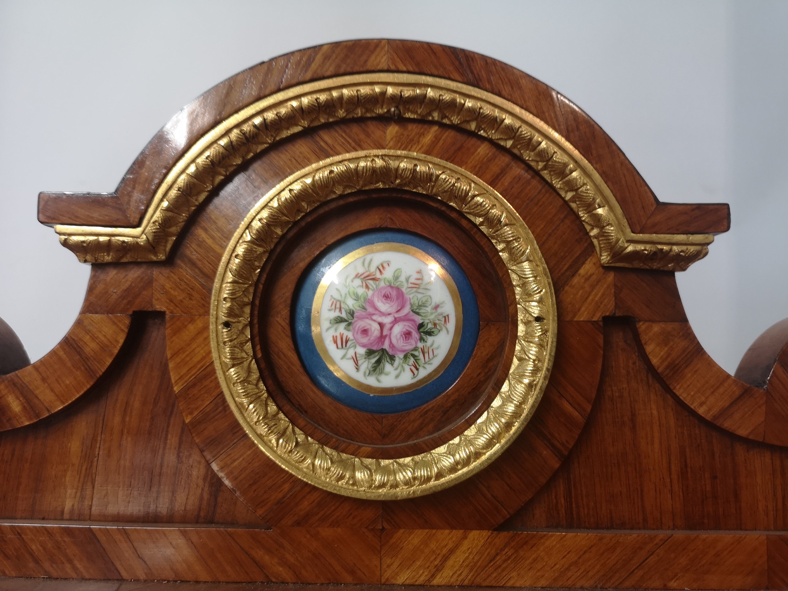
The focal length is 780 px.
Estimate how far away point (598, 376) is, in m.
0.40
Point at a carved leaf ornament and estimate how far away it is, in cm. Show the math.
Pixel: (381, 101)
Edges: (55, 228), (712, 238)
Apparent size = √((712 − 55)² + (238 − 228)²) = 657 px
True size ≈ 33.1 cm
Depth = focal length × true size / apparent size = 780 × 33.1 / 657 = 39.3 cm
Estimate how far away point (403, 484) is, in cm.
38.0
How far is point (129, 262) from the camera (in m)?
0.40
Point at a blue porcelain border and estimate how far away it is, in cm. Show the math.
Pixel: (329, 376)
Edges: (294, 310), (475, 343)
Apparent size = √((475 − 294)² + (343 − 310)²) = 184 px
True size ≈ 9.4 cm
Depth = focal length × true size / apparent size = 780 × 9.4 / 184 = 39.8 cm
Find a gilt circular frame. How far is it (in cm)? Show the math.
Pixel: (248, 372)
Edges: (321, 161), (444, 488)
Apparent size = √((444 − 321)² + (488 − 161)²) = 349 px
True size ≈ 17.3 cm
Depth = focal length × true size / apparent size = 780 × 17.3 / 349 = 38.7 cm
